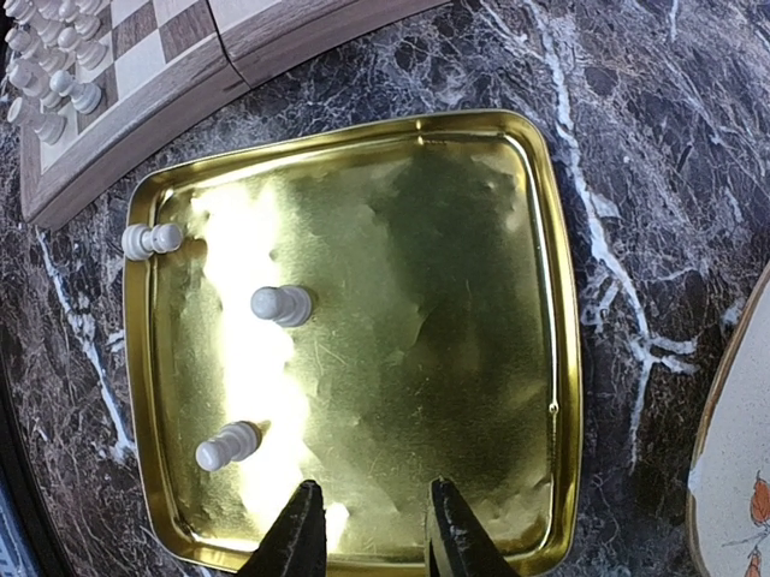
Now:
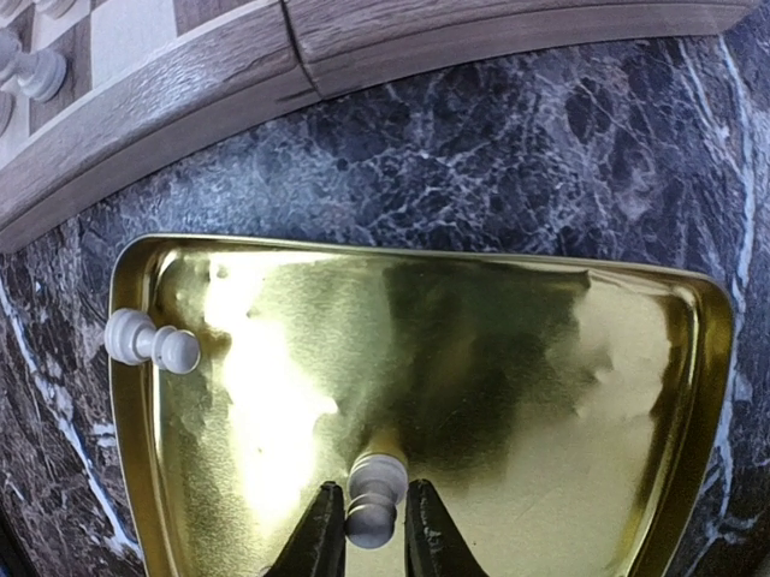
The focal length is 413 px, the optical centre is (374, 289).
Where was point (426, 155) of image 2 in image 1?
[311, 103]
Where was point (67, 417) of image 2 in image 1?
[90, 338]
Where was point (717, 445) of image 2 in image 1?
[599, 258]
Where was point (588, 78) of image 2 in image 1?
[409, 36]
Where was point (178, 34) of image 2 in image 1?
[166, 62]
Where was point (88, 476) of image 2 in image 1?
[101, 386]
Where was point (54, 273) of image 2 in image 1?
[89, 232]
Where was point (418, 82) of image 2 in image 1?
[304, 67]
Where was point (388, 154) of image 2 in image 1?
[289, 108]
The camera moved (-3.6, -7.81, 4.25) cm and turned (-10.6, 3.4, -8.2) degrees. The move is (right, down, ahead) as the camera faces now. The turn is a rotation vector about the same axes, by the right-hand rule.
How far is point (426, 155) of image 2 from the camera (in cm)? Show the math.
Match in image 1: (311, 103)
Lens distortion: too large to triangulate
Depth by eye ≈ 10.3 cm
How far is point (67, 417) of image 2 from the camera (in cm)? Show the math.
Match in image 1: (90, 338)
Lens distortion: too large to triangulate
Depth by eye ≈ 12.4 cm
